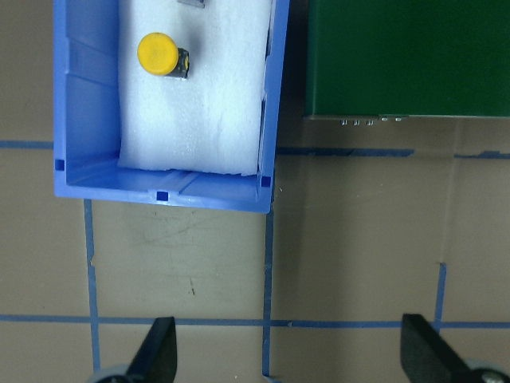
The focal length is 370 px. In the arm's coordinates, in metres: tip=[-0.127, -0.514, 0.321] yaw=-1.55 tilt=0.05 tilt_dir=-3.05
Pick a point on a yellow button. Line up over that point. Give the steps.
Yellow button: at (158, 52)
Where the gripper would land: (266, 200)
Offset right in the image ≈ -0.104 m
Offset up in the image ≈ 0.162 m
Image right, in the arm's axes = (cos(yaw), sin(yaw)) = (cos(-1.55), sin(-1.55)) = (0.021, -1.000)
Image up, in the arm's axes = (-sin(yaw), cos(yaw)) = (1.000, 0.021)
Move = offset right · image right + offset up · image up = -0.104 · (0.021, -1.000) + 0.162 · (1.000, 0.021) = (0.160, 0.107) m
Target = tip + move = (-0.127, -0.514) + (0.160, 0.107) = (0.033, -0.407) m
Length of the move = √(0.160² + 0.107²) = 0.192 m
Already lined up (within 0.02 m)? 0.192 ≥ 0.02, so no
